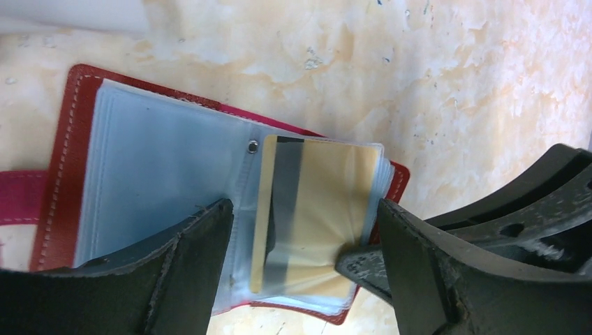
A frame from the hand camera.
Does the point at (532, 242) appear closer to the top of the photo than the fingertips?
no
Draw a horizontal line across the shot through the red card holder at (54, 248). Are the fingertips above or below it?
above
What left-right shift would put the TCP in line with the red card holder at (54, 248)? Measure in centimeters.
10.0 cm to the left
